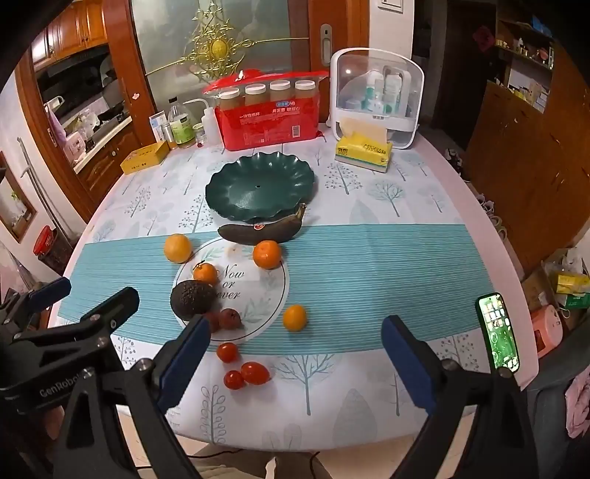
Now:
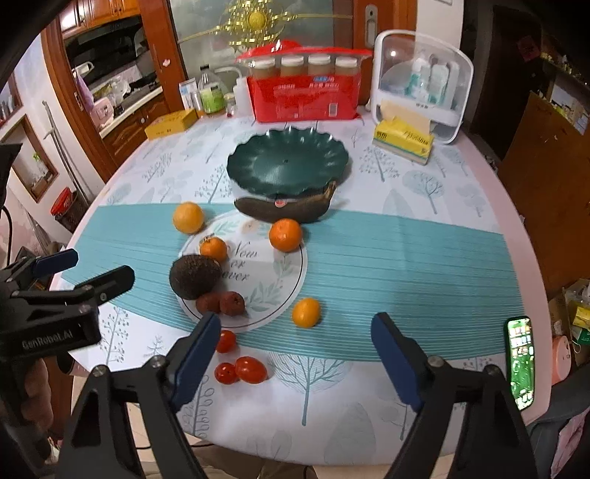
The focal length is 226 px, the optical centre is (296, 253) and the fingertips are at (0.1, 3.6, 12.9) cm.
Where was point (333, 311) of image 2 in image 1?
[318, 314]
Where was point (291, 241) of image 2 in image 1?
[273, 259]
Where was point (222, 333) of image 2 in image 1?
[224, 345]
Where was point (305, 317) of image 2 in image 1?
[294, 322]
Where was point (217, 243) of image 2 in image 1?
[208, 268]
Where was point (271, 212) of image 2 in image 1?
[252, 236]
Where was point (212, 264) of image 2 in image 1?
[207, 287]
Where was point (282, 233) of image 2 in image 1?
[264, 253]
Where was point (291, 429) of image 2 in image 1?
[299, 420]
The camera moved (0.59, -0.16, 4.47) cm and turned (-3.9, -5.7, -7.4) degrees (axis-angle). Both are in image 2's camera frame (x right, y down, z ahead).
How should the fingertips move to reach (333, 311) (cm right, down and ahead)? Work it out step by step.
Same point in image 1: (318, 314)
Lens distortion: small
Corrected for the turn = (318, 314) rotated by (3.9, 5.7, 7.4) degrees = (333, 302)
Disparity in y = 302 - 311 = -9 px, too small to triangulate
Estimated depth: about 26.9 cm
Right of the camera: about 4.6 cm
Down from the camera: about 7.2 cm
Offset = (right, down, depth) - fingertips = (4.6, 7.2, 26.9) - (0.1, 3.6, 12.9) = (4.5, 3.6, 14.0) cm
Would the fingertips close on that exact spot? no
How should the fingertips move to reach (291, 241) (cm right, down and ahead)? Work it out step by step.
Same point in image 1: (273, 259)
Lens distortion: small
Corrected for the turn = (273, 259) rotated by (3.9, 5.7, 7.4) degrees = (296, 242)
Disparity in x = 296 - 291 = 5 px, too small to triangulate
Estimated depth: about 29.7 cm
Right of the camera: about -0.5 cm
Down from the camera: about -1.6 cm
Offset = (right, down, depth) - fingertips = (-0.5, -1.6, 29.7) - (0.1, 3.6, 12.9) = (-0.6, -5.2, 16.8) cm
Would the fingertips close on that exact spot? no
